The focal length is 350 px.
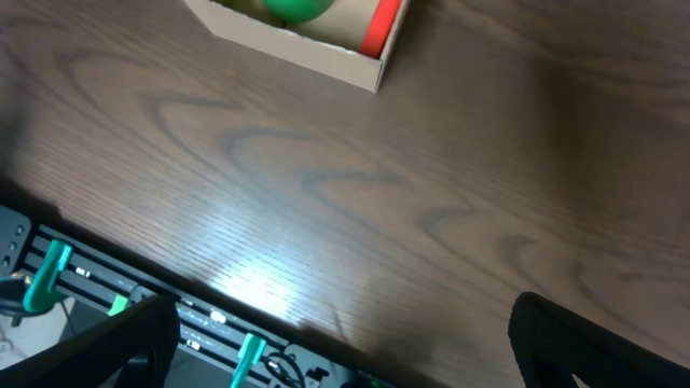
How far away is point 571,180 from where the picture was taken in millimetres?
375

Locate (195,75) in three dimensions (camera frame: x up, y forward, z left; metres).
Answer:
(0.129, 0.384, 0.162)

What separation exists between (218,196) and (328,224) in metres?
0.126

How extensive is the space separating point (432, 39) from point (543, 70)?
0.124 meters

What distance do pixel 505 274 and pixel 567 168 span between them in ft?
0.435

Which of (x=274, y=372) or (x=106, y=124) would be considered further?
(x=106, y=124)

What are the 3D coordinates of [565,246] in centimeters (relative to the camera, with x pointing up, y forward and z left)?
(-5.8, 37.7, -24.3)

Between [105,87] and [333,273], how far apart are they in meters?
0.329

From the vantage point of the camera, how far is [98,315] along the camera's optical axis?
0.393 m

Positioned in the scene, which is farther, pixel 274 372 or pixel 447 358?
pixel 447 358

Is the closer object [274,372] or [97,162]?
[274,372]

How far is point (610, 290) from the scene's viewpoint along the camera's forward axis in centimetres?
37.7

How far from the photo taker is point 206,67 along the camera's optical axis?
15.11 inches

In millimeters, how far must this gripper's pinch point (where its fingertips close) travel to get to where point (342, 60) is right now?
261

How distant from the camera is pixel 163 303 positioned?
0.295 feet

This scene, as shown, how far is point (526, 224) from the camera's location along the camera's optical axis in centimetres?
37.8

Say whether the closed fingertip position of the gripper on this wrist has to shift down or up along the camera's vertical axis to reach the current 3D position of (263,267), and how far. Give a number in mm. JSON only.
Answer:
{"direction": "down", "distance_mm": 49}

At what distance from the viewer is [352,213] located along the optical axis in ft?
1.258

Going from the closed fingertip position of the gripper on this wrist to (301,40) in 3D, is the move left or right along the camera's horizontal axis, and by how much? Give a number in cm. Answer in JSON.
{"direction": "left", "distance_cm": 3.4}

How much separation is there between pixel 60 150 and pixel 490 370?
21.27 inches

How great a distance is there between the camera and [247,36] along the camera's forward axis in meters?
0.344

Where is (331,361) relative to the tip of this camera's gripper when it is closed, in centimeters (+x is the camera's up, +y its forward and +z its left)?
(-14.0, 26.6, 1.1)

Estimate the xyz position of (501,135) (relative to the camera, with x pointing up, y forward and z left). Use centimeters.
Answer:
(6.2, 37.6, -17.3)

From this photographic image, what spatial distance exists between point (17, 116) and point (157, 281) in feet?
0.812

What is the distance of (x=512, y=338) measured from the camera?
9.4 centimetres
